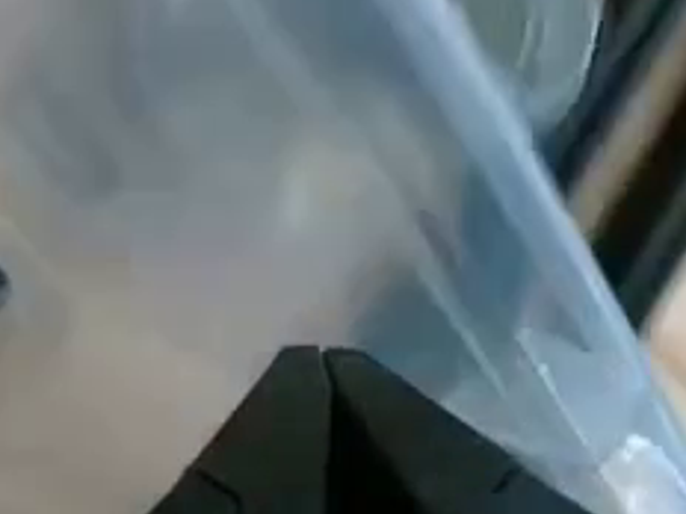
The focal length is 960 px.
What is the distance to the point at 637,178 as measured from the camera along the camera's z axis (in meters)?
0.308

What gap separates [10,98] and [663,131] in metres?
0.202

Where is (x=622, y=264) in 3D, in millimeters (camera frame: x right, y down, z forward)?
(86, 2, 309)

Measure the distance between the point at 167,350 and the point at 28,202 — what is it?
0.053 meters

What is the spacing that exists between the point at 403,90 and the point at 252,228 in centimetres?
5.7

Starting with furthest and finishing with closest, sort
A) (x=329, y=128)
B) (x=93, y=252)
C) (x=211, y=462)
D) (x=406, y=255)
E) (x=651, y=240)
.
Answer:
(x=651, y=240)
(x=406, y=255)
(x=329, y=128)
(x=93, y=252)
(x=211, y=462)

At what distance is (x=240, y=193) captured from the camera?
0.241 m

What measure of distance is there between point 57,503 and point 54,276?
0.058 m

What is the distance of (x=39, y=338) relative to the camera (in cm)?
22.0

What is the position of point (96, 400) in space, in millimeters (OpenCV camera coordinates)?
(-61, 35, 232)

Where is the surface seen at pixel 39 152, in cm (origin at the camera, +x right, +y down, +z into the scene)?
(-6.9, -2.4, 21.0)

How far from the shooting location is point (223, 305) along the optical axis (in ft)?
0.809

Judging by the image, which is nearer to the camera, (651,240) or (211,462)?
(211,462)

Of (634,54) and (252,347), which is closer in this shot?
(252,347)

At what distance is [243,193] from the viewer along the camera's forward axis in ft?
0.794

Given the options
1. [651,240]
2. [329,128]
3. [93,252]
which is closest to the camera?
[93,252]

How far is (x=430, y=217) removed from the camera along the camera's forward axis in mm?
276

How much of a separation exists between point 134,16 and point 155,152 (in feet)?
0.106

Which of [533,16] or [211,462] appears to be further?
[533,16]

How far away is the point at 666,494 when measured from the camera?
1.164 ft

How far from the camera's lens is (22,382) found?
220 millimetres

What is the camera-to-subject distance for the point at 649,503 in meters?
0.350

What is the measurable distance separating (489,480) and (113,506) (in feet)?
0.615
